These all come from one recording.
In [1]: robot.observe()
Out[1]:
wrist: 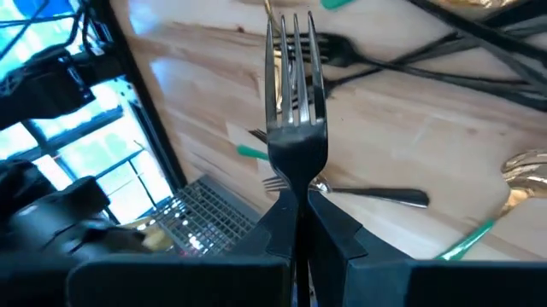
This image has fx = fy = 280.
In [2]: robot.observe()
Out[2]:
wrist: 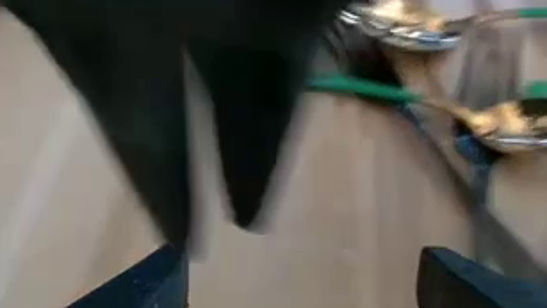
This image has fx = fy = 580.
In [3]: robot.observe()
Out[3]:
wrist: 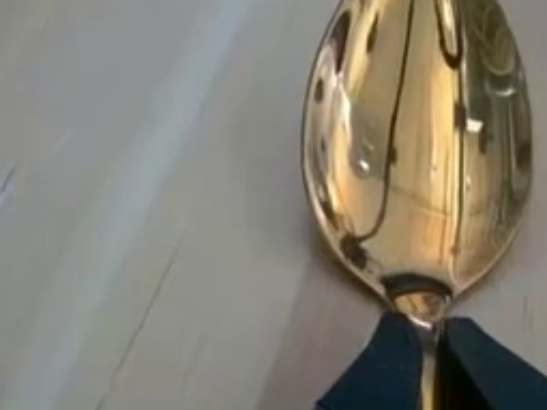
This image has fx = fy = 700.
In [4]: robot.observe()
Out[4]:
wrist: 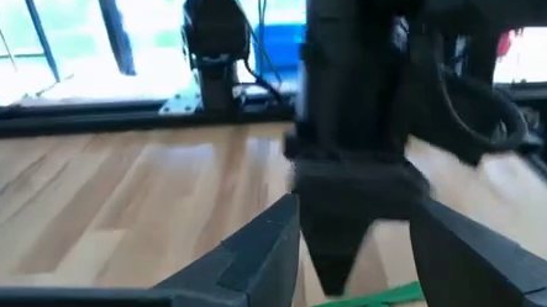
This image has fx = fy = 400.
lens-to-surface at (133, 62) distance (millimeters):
3026
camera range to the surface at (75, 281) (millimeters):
328
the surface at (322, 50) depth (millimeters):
196
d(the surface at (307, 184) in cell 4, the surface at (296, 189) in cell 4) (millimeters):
5
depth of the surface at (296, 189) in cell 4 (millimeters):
146
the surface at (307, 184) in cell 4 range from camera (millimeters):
144
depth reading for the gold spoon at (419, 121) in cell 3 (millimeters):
116
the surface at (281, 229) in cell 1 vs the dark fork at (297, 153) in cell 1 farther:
dark fork at (297, 153) in cell 1
